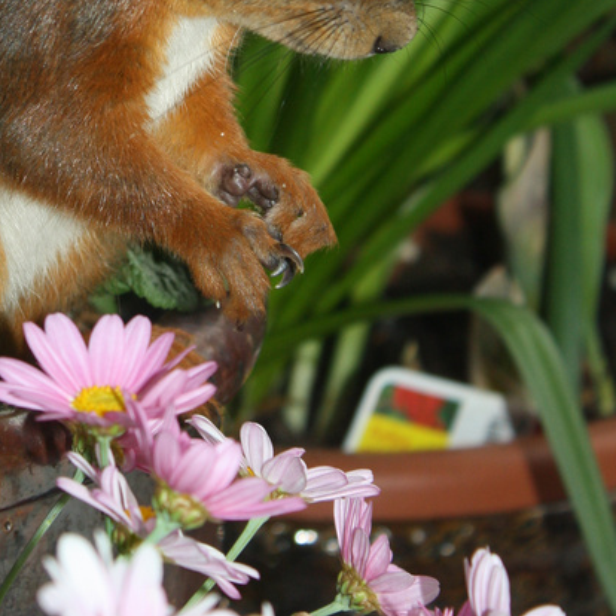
> what depth is the plastic plant label at
Reply in plain English.
About 78.0 cm.
> what is distance between the pink daisy flower near (101, 374) and the plastic plant label near (426, 414)
Reply in plain English.
approx 33.8 cm
